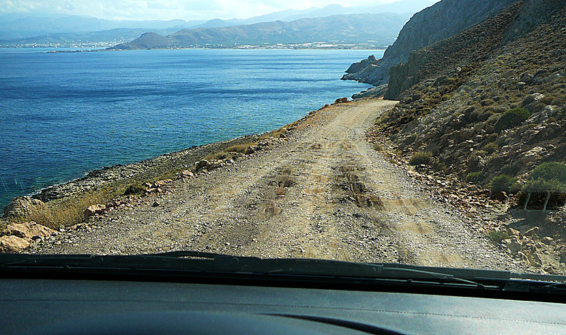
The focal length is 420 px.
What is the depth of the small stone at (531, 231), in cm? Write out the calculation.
Endpoints: (522, 235), (539, 228)
Real size ~ 32.7 cm
Apparent size = sqrt((539 - 522)**2 + (235 - 228)**2) = 18 px
Distance = focal length * real size / apparent size = 420 * 32.7 / 18 = 763.0 cm
